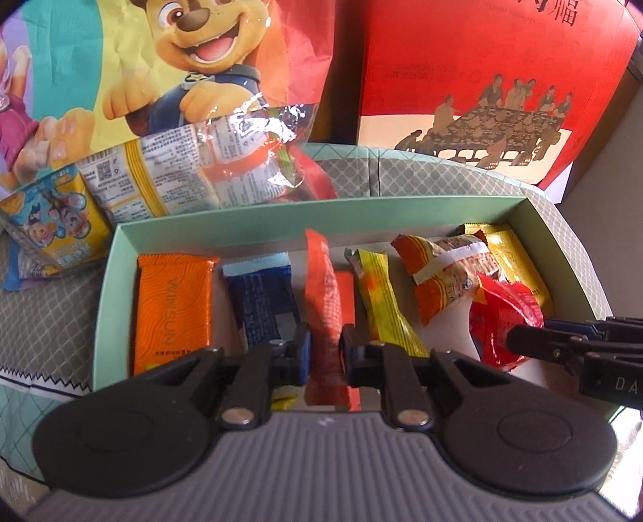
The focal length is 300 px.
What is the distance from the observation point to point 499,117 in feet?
0.956

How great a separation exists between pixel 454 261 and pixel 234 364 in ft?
0.580

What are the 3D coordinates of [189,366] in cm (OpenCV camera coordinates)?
(-4.2, 3.4, 8.3)

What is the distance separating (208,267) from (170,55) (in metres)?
0.156

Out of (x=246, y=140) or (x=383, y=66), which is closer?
(x=246, y=140)

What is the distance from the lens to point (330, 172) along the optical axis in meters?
0.302

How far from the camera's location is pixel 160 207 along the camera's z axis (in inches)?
7.82

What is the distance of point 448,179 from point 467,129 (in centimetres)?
7.0

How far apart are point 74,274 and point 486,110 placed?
0.466 metres

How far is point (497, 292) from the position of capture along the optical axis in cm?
17.0

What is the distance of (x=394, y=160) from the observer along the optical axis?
1.012 feet

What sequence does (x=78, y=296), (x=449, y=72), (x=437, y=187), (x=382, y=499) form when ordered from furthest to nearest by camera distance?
1. (x=437, y=187)
2. (x=449, y=72)
3. (x=78, y=296)
4. (x=382, y=499)

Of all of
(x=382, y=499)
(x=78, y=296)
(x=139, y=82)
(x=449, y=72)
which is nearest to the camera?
(x=382, y=499)

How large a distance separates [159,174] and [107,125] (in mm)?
55

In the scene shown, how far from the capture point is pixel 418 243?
237 mm

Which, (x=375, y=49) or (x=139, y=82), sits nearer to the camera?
(x=139, y=82)

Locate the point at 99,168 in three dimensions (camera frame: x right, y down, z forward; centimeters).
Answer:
(-15.7, -6.2, 15.9)

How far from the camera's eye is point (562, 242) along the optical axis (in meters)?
0.309

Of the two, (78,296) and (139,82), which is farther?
(78,296)

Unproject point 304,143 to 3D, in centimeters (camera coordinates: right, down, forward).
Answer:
(-1.8, -9.7, 24.1)

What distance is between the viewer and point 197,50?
0.150 meters

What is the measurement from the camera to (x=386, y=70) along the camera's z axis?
0.230 meters

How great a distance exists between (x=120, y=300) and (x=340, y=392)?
162 millimetres
